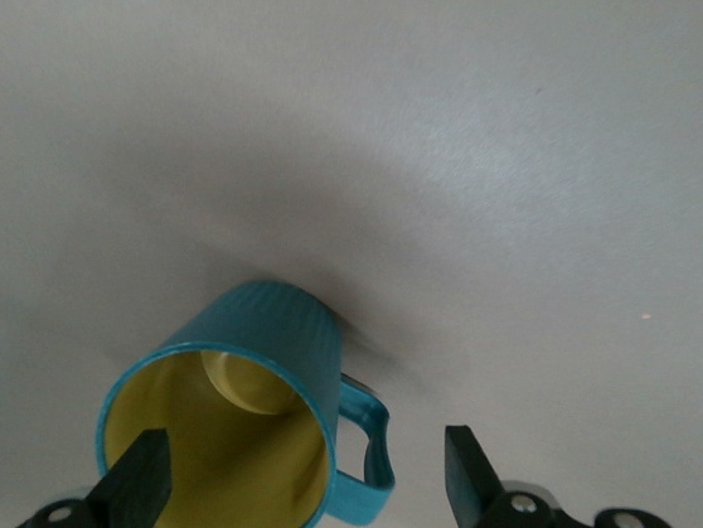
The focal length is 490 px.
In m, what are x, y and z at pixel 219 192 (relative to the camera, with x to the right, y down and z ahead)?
(-0.065, -0.035, 0.237)

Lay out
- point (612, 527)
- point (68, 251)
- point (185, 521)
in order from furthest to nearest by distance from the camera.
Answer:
point (68, 251), point (185, 521), point (612, 527)

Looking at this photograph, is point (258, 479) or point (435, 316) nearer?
point (258, 479)

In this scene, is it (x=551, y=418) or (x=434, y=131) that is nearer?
(x=434, y=131)

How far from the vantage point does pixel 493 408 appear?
252 mm

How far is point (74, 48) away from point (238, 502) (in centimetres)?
21.8

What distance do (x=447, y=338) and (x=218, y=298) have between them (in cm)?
11.4

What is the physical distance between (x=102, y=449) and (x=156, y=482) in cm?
3.6

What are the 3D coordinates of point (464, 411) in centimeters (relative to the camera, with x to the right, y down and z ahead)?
(5.8, 7.6, 25.3)

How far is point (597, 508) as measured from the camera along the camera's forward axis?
26.1cm

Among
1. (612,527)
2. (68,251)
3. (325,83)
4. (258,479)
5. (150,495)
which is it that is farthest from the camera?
(68,251)

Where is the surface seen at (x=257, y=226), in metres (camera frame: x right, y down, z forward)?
(-0.046, -0.019, 0.239)

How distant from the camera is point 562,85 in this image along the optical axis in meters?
0.219

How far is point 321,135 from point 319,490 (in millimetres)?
152

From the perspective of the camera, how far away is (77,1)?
222 mm

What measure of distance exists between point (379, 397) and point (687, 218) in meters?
0.170

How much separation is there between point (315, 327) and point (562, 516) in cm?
12.4

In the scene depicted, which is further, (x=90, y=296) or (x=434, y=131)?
(x=90, y=296)

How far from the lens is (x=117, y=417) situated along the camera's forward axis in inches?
6.86

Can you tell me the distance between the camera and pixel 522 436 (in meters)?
0.255

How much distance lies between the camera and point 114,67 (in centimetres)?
22.7

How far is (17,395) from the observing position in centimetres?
26.6

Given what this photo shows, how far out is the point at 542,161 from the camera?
226 mm
